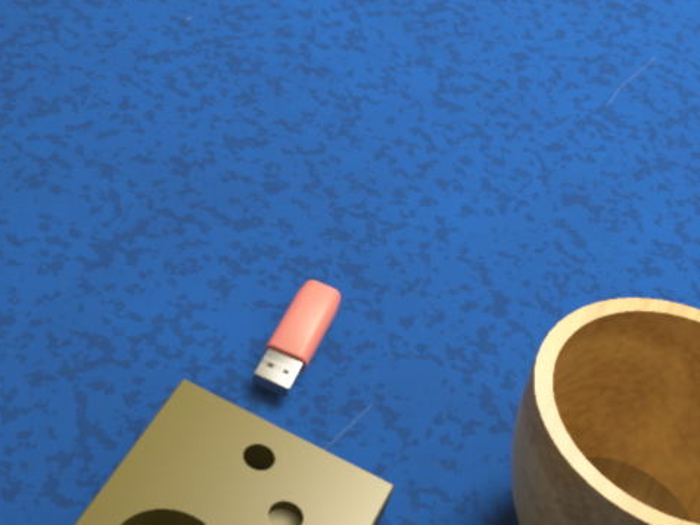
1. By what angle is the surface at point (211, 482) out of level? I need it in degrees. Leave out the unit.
0
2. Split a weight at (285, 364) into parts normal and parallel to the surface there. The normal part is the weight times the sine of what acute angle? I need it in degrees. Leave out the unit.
89
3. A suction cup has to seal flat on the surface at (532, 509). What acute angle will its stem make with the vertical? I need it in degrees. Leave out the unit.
77
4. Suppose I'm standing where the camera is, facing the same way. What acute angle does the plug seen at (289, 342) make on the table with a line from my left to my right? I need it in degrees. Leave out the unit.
70
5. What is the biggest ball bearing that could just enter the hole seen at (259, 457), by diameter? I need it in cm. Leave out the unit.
0.9
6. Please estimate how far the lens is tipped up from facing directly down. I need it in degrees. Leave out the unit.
46
